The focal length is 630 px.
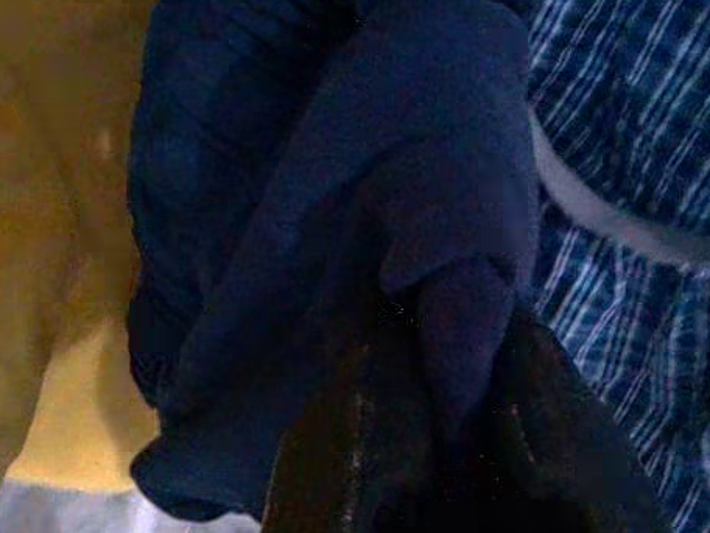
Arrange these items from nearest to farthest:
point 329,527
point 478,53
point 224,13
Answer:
point 329,527
point 478,53
point 224,13

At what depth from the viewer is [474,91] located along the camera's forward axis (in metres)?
0.097

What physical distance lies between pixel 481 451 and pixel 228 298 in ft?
0.243

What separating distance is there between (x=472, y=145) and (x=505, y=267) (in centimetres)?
2.1

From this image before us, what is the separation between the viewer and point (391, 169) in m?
0.093

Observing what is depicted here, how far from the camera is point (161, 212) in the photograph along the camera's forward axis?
160 mm

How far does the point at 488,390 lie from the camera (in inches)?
2.74

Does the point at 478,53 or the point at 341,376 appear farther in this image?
the point at 478,53

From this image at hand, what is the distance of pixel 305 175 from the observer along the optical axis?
0.343 ft

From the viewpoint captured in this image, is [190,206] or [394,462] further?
[190,206]

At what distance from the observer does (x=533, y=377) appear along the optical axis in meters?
0.067

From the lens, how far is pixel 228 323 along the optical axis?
130 millimetres

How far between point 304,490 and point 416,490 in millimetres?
11

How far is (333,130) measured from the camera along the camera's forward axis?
0.103 m

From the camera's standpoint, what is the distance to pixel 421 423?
0.065m

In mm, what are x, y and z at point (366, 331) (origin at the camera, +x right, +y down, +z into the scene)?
(1, 7, 73)

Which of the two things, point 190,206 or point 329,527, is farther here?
point 190,206

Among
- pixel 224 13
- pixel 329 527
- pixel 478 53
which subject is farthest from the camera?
pixel 224 13

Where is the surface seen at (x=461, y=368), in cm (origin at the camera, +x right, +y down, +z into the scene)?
(1.2, 1.1, 7.0)

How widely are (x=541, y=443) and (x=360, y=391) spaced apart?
0.019 m

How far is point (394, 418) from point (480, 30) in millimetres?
70

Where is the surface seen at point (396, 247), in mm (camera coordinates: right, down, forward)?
(5, -2, 80)
